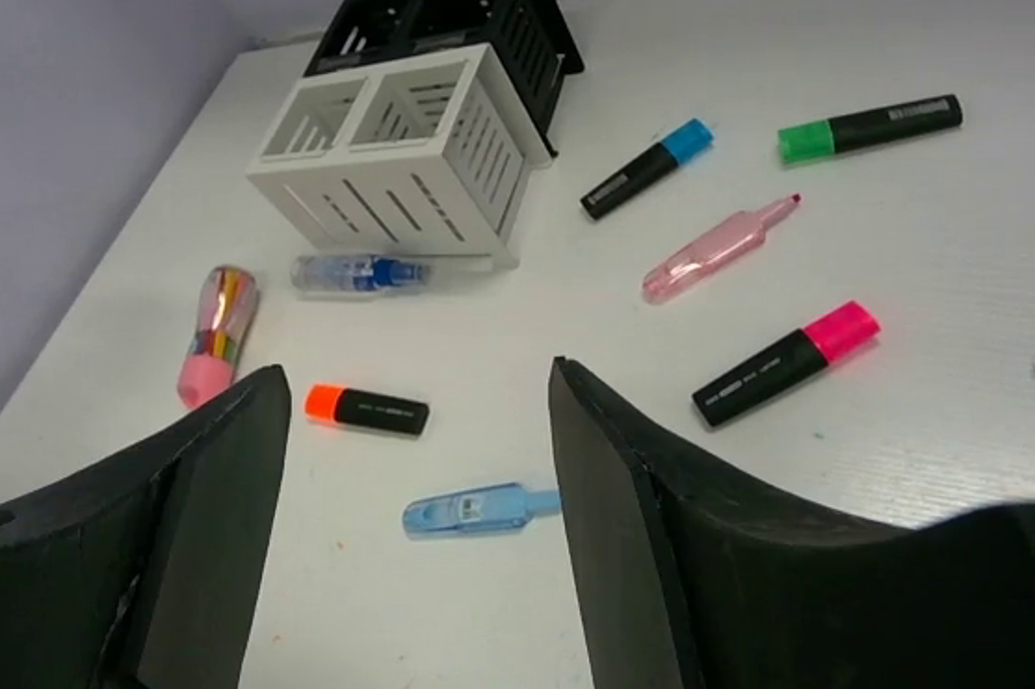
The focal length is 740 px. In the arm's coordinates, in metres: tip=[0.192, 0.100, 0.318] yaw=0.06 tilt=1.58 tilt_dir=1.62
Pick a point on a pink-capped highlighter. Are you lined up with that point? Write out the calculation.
Pink-capped highlighter: pixel (783, 363)
Where the gripper would land if lowered straight down: (725, 683)
Gap right in the image ≈ 0.074 m
Gap up in the image ≈ 0.150 m
Image right, in the arm's axes = (cos(yaw), sin(yaw)) = (cos(0.06), sin(0.06)) = (0.998, 0.060)
Image up, in the arm's axes = (-sin(yaw), cos(yaw)) = (-0.060, 0.998)
Move = gap right × image right + gap up × image up = 0.074 × (0.998, 0.060) + 0.150 × (-0.060, 0.998) = (0.065, 0.154) m
Goal = tip + move = (0.192, 0.100) + (0.065, 0.154) = (0.257, 0.254) m
Length of the move = √(0.065² + 0.154²) = 0.167 m
Lined up (within 0.02 m)? 0.167 ≥ 0.02, so no
